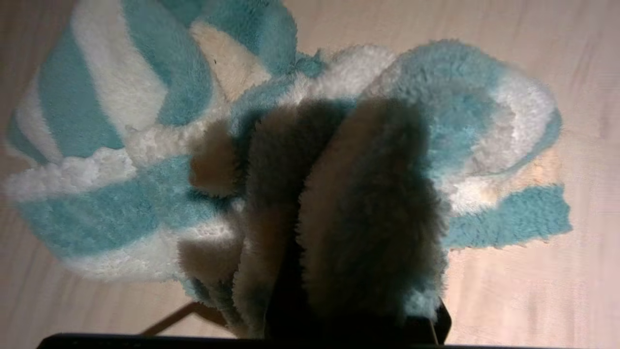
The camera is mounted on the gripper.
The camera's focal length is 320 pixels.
Where along the depth axis is the spot at pixel (420, 15), counting from the camera?
Options: 10.5 cm | 6.1 cm | 18.4 cm
=> 18.4 cm
Quick check: how far is the spot at pixel (534, 324) from the spot at pixel (420, 15)?
Options: 19.1 cm | 8.9 cm
=> 19.1 cm
depth of the spot at pixel (601, 76)
Options: 11.6 cm | 28.6 cm | 18.2 cm
=> 18.2 cm
What's the camera's distance to the spot at pixel (584, 56)?
Options: 9.4 cm | 35.3 cm | 68.2 cm | 18.2 cm
=> 18.2 cm
Does the spot at pixel (521, 304) lie beyond 42 cm of the camera?
Options: Yes | No
=> No
If I'm looking through this camera, how far away is the spot at pixel (548, 333)?
Options: 76.6 cm | 8.6 cm | 37.0 cm | 17.9 cm
=> 17.9 cm
Is the spot at pixel (534, 324) less than 8 cm away from where the picture was taken?
Options: Yes | No
=> No
